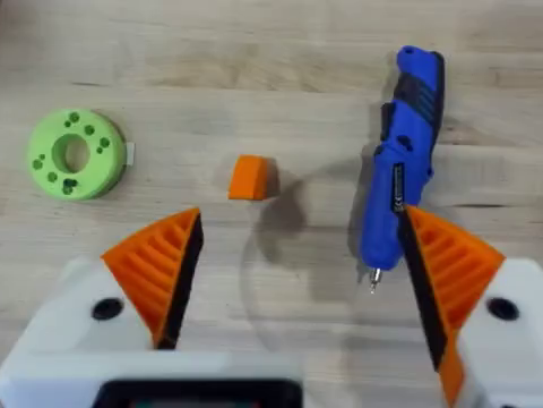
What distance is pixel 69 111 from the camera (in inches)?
15.99

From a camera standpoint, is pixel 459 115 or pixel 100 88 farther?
pixel 100 88

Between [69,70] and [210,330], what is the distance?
0.976 ft

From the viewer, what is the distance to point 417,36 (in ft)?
1.303

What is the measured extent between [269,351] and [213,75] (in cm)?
28.0

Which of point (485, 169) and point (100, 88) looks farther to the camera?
point (100, 88)

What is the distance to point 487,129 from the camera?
1.285 ft

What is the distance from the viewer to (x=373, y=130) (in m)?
0.401

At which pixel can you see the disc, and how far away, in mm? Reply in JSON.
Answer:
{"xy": [76, 153], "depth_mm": 425}

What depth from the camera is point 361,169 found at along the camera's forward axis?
1.320 feet

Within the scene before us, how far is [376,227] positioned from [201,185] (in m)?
0.175

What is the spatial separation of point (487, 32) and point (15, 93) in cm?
47.6

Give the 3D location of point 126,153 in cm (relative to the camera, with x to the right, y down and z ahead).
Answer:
(-14.5, -5.0, 42.2)

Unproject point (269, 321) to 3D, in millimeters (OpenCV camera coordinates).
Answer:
(-1, 116, 412)

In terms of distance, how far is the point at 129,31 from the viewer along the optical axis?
0.422 m

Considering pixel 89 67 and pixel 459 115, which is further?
pixel 89 67

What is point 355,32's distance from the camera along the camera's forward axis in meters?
0.403

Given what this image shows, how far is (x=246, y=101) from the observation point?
412mm

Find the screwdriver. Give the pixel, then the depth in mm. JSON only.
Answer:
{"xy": [403, 159], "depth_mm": 359}
